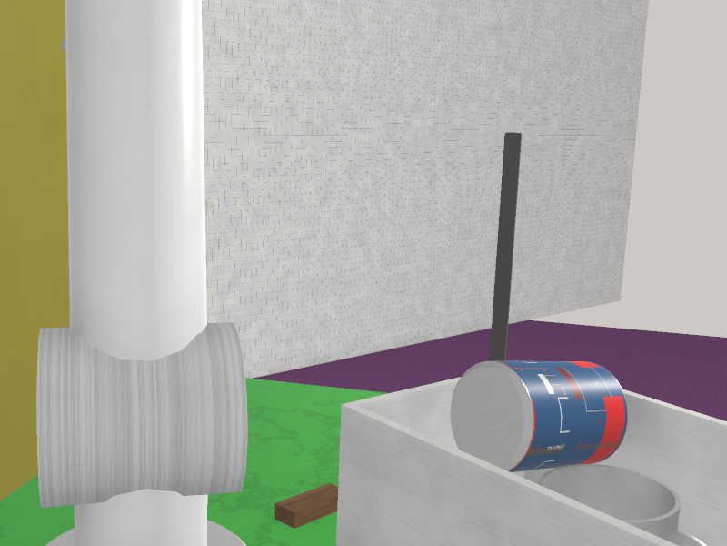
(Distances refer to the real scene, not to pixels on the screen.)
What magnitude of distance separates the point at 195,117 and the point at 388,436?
0.236 meters

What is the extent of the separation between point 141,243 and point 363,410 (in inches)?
7.62

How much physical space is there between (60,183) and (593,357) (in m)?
3.912

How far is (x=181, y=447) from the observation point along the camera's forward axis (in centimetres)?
53.7

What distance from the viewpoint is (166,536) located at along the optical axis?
0.561 meters

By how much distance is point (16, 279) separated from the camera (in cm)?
89.9

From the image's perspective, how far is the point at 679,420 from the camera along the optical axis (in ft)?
2.184

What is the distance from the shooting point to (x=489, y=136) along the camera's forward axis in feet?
15.722

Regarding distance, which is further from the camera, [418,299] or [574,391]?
[418,299]

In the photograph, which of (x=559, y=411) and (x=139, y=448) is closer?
(x=139, y=448)

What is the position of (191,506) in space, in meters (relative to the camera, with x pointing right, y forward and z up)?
(-0.104, 0.571, -0.141)

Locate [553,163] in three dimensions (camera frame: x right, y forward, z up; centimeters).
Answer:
(104.9, 519.2, 60.3)

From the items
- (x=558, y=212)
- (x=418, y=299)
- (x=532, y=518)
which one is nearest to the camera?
(x=532, y=518)

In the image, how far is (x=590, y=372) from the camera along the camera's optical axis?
0.660 meters

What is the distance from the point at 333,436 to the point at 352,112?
334.1 centimetres

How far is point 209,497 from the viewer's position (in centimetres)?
77.3

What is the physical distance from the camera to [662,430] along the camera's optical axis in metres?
0.677

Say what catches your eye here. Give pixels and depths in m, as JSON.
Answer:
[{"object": "can", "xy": [538, 413], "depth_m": 0.601}]
